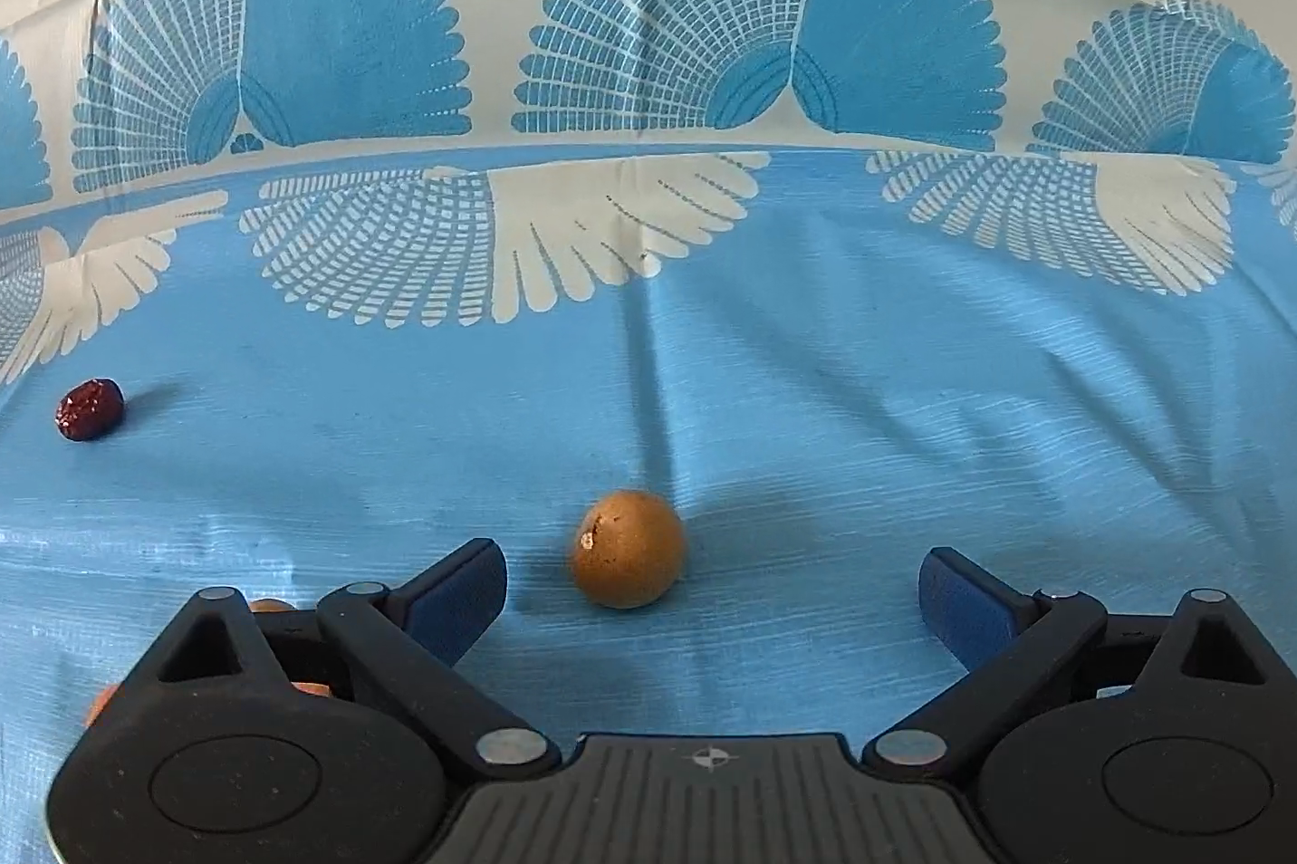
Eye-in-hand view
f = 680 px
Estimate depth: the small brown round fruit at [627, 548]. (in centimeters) That's 14.4 centimeters.
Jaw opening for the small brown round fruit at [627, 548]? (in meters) Close to 0.026 meters.
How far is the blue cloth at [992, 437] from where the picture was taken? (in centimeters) 19.5 centimeters.
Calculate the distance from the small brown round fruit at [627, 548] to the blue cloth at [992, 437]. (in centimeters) Just about 11.7 centimeters.
